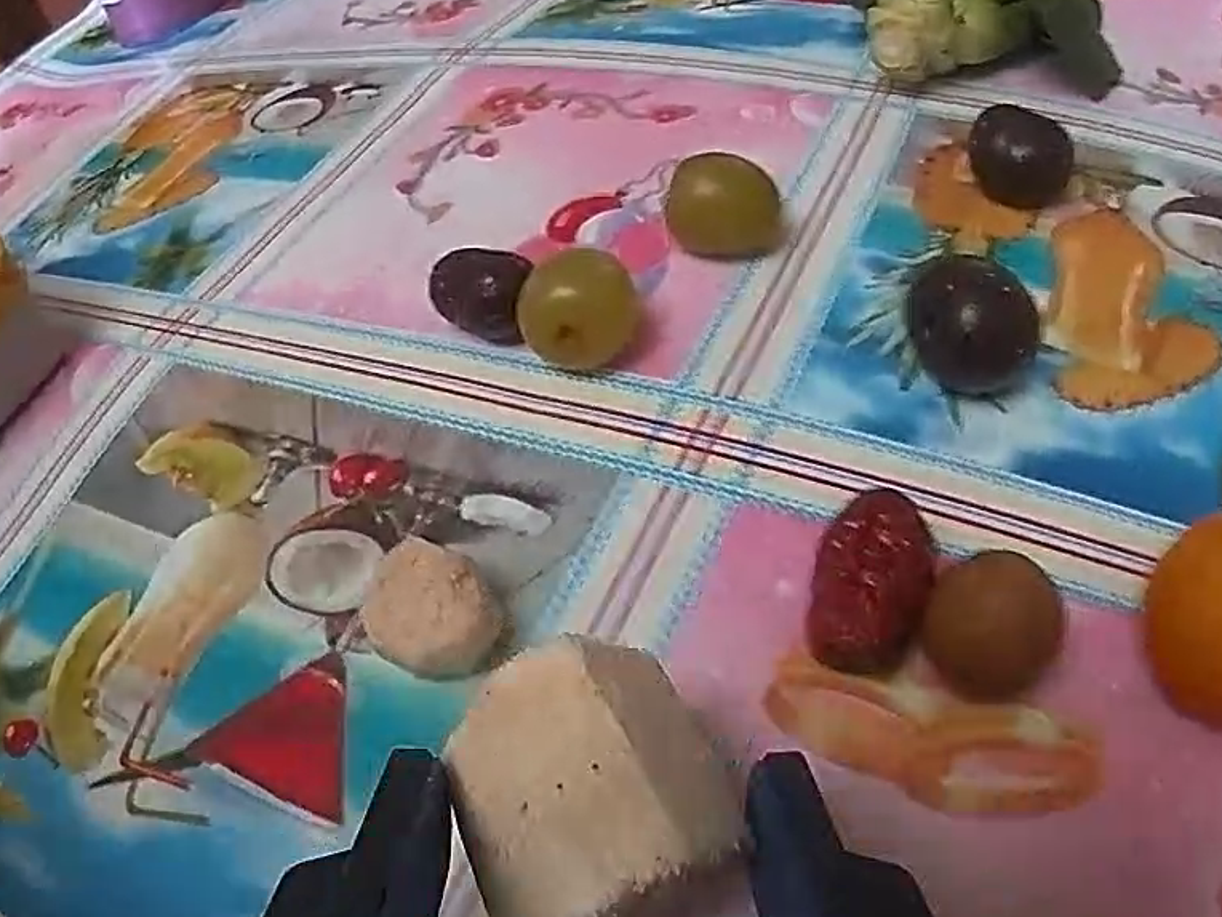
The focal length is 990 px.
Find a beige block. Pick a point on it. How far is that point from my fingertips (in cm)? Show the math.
Where the fingertips would meet: pixel (593, 794), depth ≈ 12.9 cm
Beige block: pixel (597, 800), depth ≈ 10.4 cm
Forward = object depth - fingertip depth = 10.4 - 12.9 = -2.5 cm
Right of the fingertips ≈ 0.0 cm
Down from the fingertips ≈ -0.6 cm
Straight-line distance = sqrt(forward^2 + right^2 + down^2) = sqrt((-2.5)^2 + 0.0^2 + (-0.6)^2) = 2.6 cm
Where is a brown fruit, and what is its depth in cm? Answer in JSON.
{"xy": [997, 613], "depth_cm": 12.9}
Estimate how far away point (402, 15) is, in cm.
34.9
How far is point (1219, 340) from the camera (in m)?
0.178
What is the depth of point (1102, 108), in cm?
23.7
